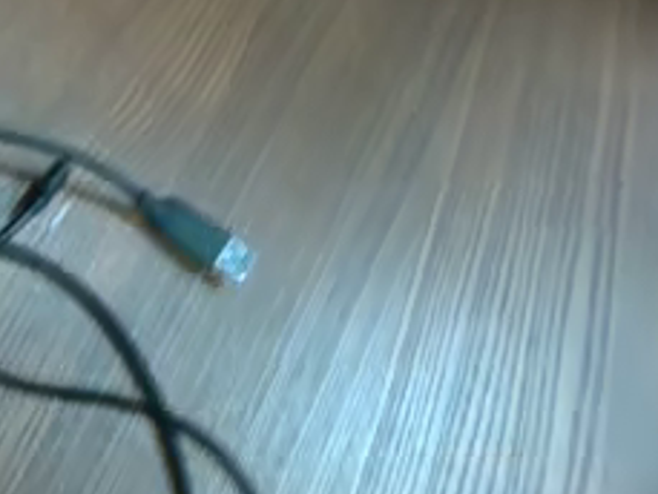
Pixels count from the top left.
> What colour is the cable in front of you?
The cable is dark grey or black.
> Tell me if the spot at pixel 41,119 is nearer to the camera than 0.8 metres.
yes
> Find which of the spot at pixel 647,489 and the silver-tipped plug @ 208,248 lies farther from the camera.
The more distant is the spot at pixel 647,489.
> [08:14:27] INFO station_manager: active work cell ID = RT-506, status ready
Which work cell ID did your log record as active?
RT-506
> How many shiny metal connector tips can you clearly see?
You can clearly see one shiny metal connector tip.
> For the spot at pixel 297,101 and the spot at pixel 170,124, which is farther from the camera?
Looks like the spot at pixel 297,101.
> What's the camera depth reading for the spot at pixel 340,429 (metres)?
0.355 metres, roughly.
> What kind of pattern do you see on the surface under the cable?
The surface has a streaky, wood-grain pattern of light and dark lines.
